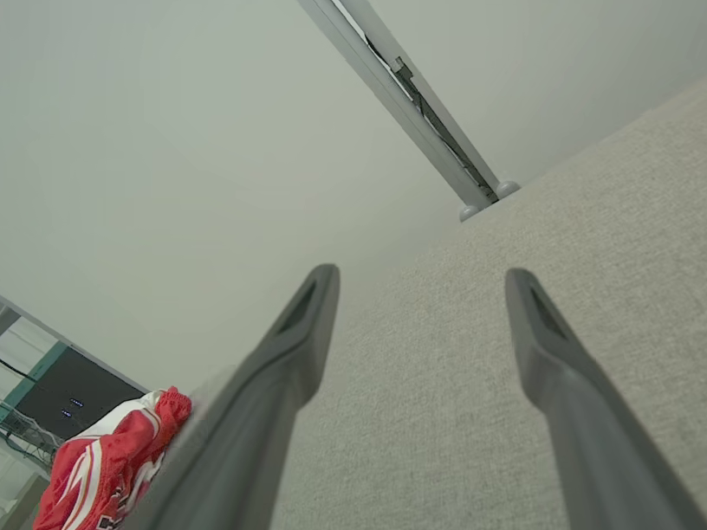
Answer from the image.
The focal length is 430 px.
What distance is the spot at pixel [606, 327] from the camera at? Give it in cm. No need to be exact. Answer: 20
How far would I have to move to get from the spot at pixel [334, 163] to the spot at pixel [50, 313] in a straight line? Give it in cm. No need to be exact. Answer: 86
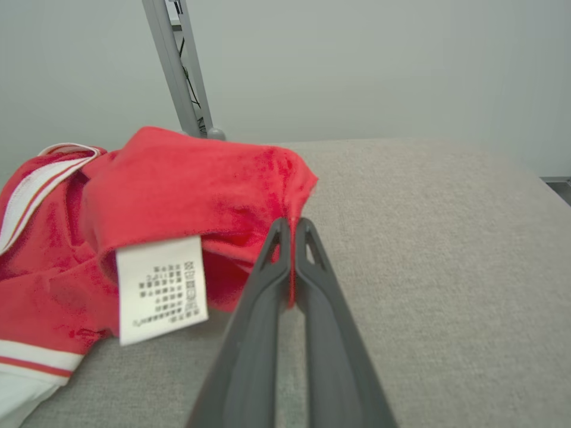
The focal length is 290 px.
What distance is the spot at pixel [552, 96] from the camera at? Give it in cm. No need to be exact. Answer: 61
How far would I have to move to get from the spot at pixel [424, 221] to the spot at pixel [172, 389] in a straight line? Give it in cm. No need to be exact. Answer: 22
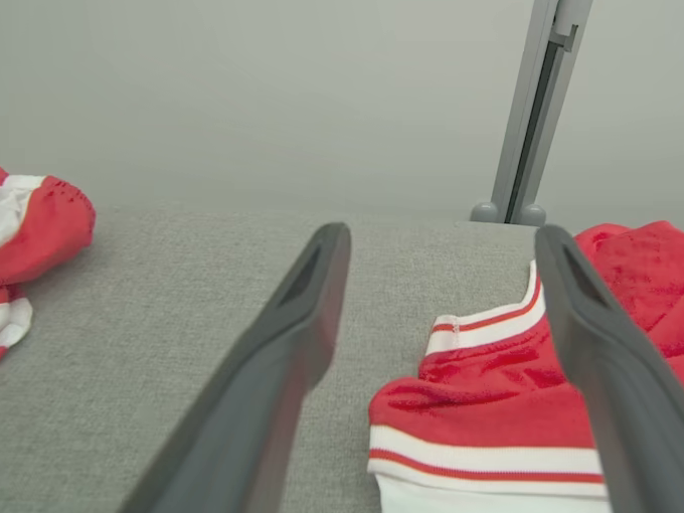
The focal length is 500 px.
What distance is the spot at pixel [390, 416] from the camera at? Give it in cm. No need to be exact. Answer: 21
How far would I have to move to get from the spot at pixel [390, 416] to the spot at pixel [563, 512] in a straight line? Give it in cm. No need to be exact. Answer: 8
